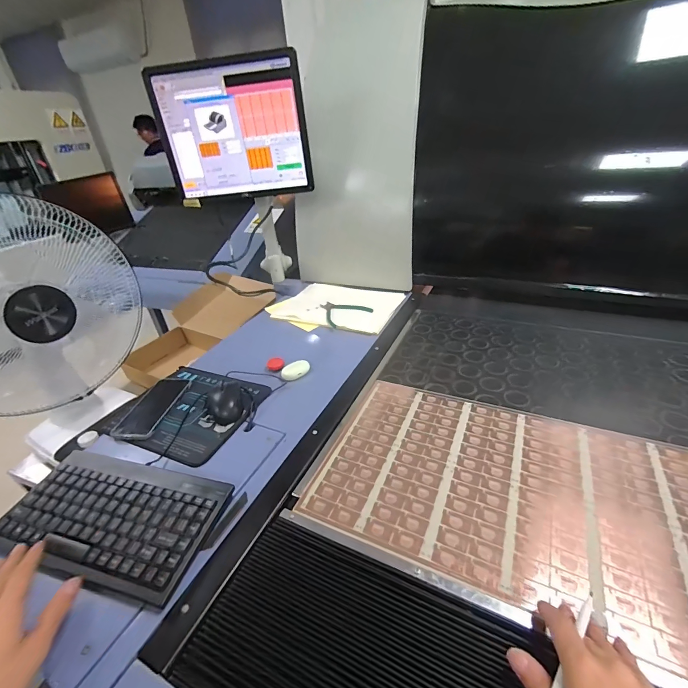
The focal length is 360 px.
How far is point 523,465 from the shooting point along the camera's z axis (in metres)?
0.50

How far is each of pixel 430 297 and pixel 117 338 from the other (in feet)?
2.91

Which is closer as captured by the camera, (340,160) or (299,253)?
(340,160)

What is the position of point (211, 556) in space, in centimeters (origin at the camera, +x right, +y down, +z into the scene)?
(-16.2, 25.9, 43.4)

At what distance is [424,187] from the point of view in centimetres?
133.1

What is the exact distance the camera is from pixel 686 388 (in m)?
0.61

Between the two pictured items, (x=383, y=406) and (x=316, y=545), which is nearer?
(x=316, y=545)

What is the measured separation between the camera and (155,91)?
854mm

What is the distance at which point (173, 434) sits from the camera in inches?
24.02

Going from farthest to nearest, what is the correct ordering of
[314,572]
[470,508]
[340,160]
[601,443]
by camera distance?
1. [340,160]
2. [601,443]
3. [470,508]
4. [314,572]

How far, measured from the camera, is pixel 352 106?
0.94 m

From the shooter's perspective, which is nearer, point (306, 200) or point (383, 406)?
point (383, 406)

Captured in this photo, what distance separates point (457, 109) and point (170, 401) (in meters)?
1.22

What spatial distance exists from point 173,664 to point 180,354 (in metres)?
1.19

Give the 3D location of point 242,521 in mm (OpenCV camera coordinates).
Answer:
(-132, 233, 465)

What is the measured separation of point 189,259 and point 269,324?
3.743 ft

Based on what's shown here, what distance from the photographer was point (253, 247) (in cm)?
167.0

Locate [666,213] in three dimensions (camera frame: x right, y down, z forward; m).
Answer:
(1.164, -0.470, 1.282)

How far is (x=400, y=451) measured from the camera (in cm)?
54.4

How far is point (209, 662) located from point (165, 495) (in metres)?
0.20

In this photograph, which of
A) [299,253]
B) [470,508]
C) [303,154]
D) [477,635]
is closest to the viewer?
[477,635]

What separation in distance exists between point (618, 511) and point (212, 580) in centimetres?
49.0

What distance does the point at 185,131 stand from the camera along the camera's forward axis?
0.90m
